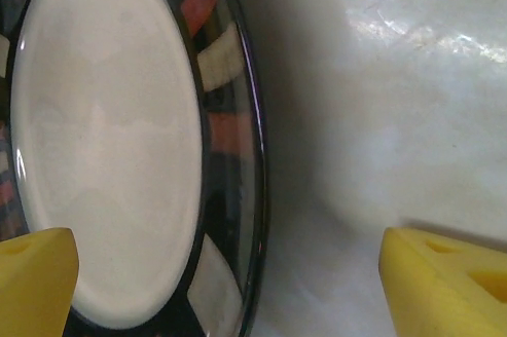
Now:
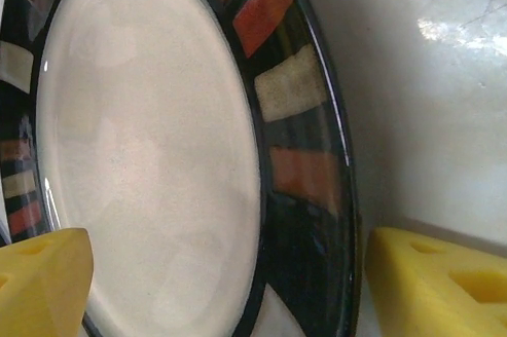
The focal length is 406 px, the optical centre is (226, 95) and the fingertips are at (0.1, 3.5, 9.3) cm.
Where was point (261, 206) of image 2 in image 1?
[201, 168]
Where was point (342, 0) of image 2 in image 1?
out of view
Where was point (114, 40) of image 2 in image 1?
[83, 25]
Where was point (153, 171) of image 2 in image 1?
[115, 145]
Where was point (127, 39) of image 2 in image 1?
[94, 24]
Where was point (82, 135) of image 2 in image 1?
[54, 115]
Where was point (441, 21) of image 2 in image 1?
[348, 7]
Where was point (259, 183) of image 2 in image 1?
[201, 148]
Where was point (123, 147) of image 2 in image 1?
[90, 125]
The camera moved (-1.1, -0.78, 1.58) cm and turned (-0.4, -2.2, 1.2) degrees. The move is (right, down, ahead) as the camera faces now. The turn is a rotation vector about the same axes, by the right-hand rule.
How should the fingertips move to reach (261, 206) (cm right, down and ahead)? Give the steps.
Match in image 1: (201, 168)
Lens distortion: small
Without the rotation = (201, 168) rotated by (0.4, 2.2, -1.2) degrees = (218, 165)
Shift in x = 218 − 261 = -43 px
Pixels from centre = 218 − 226 = -8 px
Depth = (focal length × move right − pixels from centre × move ahead) / shift = (406 × (-1.1) − (-8) × 1.58) / (-43) = (-446.6 − (-12.64)) / (-43) = -433.96 / (-43) = 10.1 cm
Right of the camera = (x − centre x) × depth / focal length = (261 − 226) × 10.1 / 406 = 0.9 cm
Down from the camera = (y − centre y) × depth / focal length = (206 − 95) × 10.1 / 406 = 2.8 cm
From the fingertips = (right, down, depth) − fingertips = (0.9, 2.8, 10.1) − (0.1, 3.5, 9.3) = (0.8, -0.7, 0.8) cm
Would the fingertips close on that exact spot? maybe
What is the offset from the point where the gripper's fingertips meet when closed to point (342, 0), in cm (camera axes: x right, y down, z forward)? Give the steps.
Match in image 1: out of view, so can't triangulate
Depth ≈ 10.0 cm
Right of the camera = (x − centre x) × depth / focal length = (342 − 226) × 10.0 / 406 = 2.9 cm
Down from the camera = (y − centre y) × depth / focal length = (0 − 95) × 10.0 / 406 = -2.3 cm
From the fingertips = (right, down, depth) − fingertips = (2.9, -2.3, 10.0) − (0.1, 3.5, 9.3) = (2.8, -5.8, 0.7) cm
Would the fingertips close on that exact spot? no
